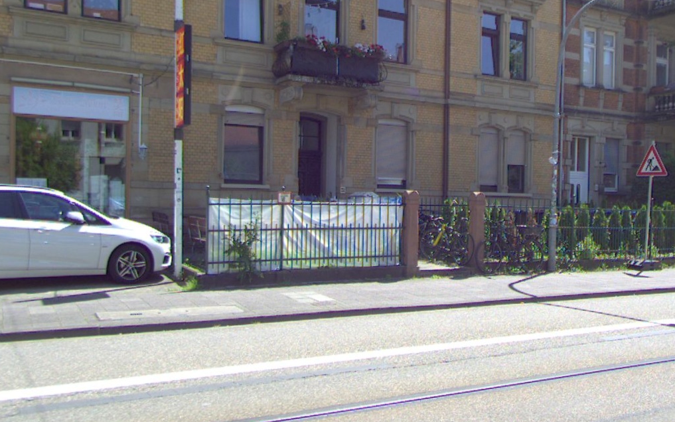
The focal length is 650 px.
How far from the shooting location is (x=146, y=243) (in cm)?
1135

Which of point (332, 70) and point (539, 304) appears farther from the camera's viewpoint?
point (332, 70)

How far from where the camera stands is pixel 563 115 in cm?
2281

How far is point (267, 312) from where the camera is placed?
8.76 m

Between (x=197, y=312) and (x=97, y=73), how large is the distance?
364 inches

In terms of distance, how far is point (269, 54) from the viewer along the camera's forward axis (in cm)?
1783

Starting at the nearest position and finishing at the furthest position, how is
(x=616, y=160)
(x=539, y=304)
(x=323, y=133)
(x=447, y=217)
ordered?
(x=539, y=304)
(x=447, y=217)
(x=323, y=133)
(x=616, y=160)

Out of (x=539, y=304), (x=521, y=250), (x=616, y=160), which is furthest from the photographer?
(x=616, y=160)

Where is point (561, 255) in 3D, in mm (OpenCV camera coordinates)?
(5120, 971, 14643)

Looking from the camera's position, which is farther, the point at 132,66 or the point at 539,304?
the point at 132,66

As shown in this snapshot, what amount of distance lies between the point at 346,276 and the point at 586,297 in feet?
13.8

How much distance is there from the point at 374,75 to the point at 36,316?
12.9m

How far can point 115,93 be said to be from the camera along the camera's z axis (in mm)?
15926

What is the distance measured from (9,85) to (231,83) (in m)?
5.10

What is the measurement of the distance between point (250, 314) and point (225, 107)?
389 inches

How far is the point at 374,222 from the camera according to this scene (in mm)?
12510

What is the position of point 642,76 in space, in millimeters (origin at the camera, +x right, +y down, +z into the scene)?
(11698, -4940, 24353)

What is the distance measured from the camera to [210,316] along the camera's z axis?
27.8 ft

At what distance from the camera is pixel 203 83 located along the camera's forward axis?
17.0 meters

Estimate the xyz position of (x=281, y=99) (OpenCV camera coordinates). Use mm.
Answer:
(-1510, -2909, 17917)

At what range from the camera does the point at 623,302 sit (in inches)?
388

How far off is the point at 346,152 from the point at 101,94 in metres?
6.73

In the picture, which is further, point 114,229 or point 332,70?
point 332,70
